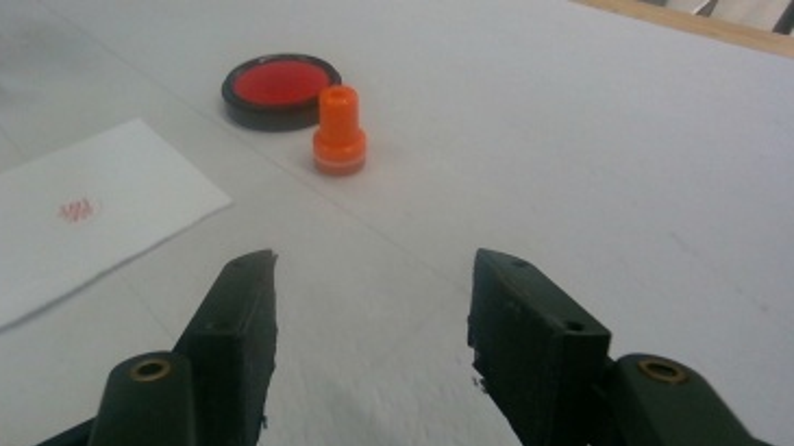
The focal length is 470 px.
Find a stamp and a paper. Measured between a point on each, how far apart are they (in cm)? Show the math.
Stamp: pixel (340, 131), depth ≈ 21.7 cm
Paper: pixel (3, 246), depth ≈ 20.6 cm
Offset in the image plane ≈ 15.7 cm
Depth offset = 21.7 − 20.6 = 1.1 cm
Distance = √(offset in the image plane² + depth offset²) = √(15.7² + 1.1²) = 15.7 cm
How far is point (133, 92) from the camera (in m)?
0.295
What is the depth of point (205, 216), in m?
0.215
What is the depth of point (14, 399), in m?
0.157
